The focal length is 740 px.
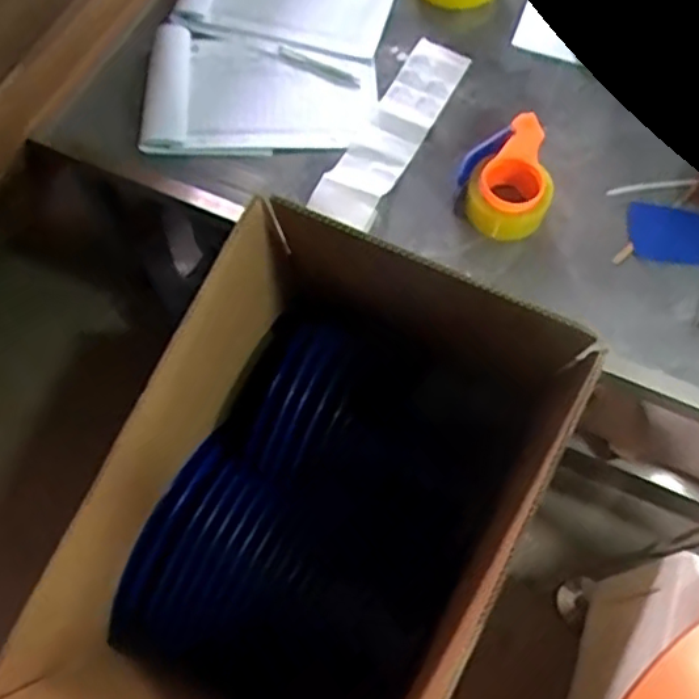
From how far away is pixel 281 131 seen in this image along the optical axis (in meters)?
1.03

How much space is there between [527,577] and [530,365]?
463mm

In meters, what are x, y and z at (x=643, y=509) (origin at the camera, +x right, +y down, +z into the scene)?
(0.489, 0.266, 1.259)

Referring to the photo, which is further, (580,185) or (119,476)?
(580,185)

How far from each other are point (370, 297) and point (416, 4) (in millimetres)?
579

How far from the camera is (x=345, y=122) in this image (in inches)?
40.86

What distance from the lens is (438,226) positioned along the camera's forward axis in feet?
3.29

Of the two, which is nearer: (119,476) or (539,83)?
(119,476)

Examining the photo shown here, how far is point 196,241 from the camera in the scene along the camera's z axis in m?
1.18

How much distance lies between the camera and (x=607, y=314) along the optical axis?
0.94 m

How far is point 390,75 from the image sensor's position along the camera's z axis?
110.0 cm

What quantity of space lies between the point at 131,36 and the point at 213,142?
282 millimetres

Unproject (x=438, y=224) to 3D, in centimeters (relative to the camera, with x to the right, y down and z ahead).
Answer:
(12.1, -16.9, 100.1)

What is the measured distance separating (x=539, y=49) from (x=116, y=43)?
0.66 metres

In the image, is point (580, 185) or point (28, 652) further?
point (580, 185)

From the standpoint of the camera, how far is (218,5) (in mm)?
1145

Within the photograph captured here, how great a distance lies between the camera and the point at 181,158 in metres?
1.01

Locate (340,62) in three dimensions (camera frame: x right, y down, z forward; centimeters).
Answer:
(-1.4, -44.0, 112.1)

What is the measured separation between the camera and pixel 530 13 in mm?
1145

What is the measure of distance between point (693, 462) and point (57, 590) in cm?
98.7

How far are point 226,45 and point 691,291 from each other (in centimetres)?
75.1

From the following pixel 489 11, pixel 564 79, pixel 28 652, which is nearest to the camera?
pixel 28 652

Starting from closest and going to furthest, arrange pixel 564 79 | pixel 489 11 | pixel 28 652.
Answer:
pixel 28 652
pixel 564 79
pixel 489 11
